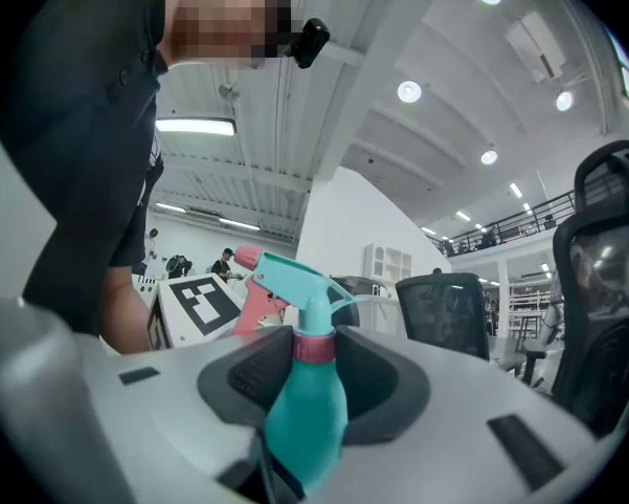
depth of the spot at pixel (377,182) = 4.73m
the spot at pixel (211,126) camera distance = 1.25m
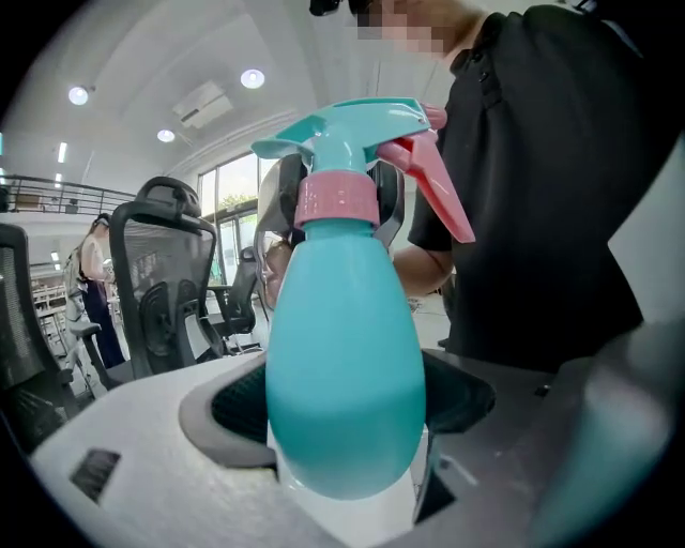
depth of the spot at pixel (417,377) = 0.07m
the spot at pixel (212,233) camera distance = 0.62m
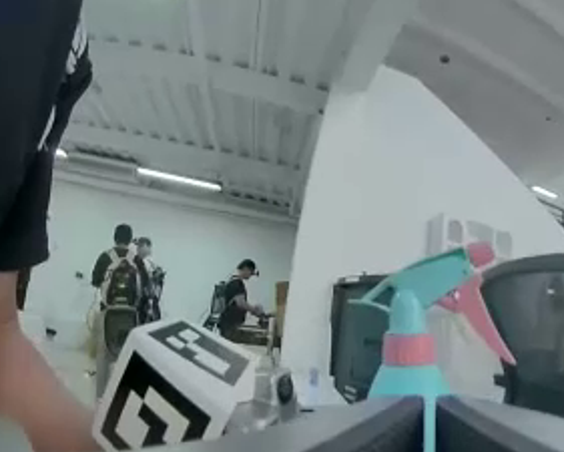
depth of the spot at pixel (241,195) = 4.73m
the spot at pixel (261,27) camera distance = 2.09m
